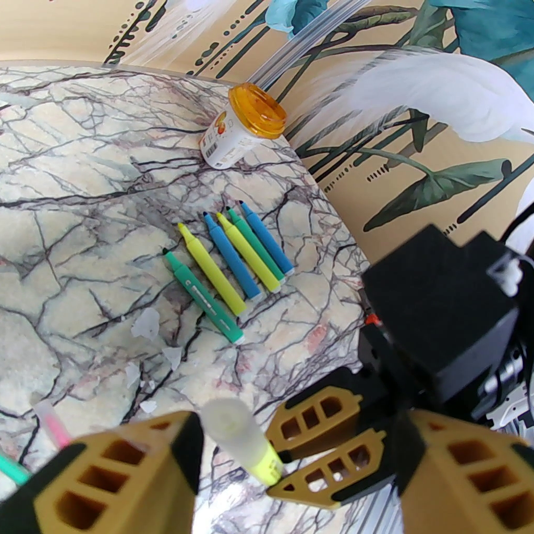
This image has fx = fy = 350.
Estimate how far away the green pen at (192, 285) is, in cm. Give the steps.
Real span ~ 12.2 cm
Edge pixels: (162, 249), (240, 342)
Span in pixels = sqrt((240 - 162)**2 + (342 - 249)**2) = 121 px
Distance from the camera = focal length * real span / span in pixels = 350 * 12.2 / 121 = 35.3 cm
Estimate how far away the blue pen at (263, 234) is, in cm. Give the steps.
Real span ~ 11.9 cm
Edge pixels: (240, 202), (291, 273)
Span in pixels = sqrt((291 - 240)**2 + (273 - 202)**2) = 87 px
Distance from the camera = focal length * real span / span in pixels = 350 * 11.9 / 87 = 47.9 cm
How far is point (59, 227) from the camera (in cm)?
25.3
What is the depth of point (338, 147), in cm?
74.8
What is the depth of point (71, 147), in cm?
29.7
